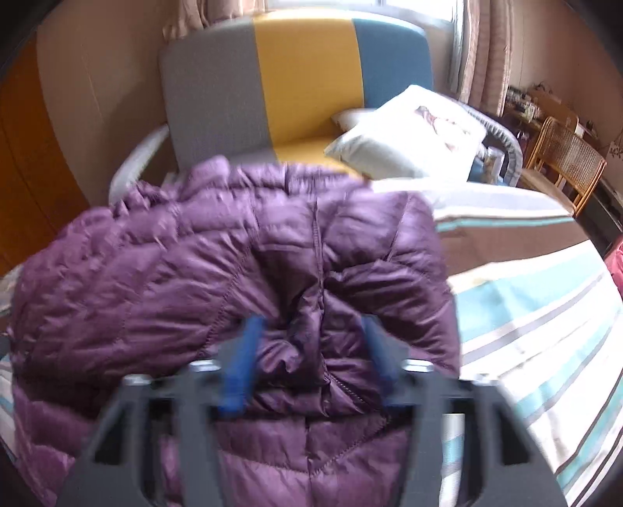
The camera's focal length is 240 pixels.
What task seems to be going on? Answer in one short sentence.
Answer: The gripper seems to be handling or folding a purple quilted jacket.
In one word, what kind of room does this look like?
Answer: Bedroom
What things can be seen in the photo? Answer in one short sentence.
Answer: A purple quilted jacket, striped bedding, a white pillow, a padded headboard, curtains, a window, a chair and two gripper jaws are in view.
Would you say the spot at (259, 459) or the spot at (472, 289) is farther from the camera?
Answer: spot at (472, 289)
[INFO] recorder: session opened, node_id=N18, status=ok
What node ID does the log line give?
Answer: The node ID is N18.
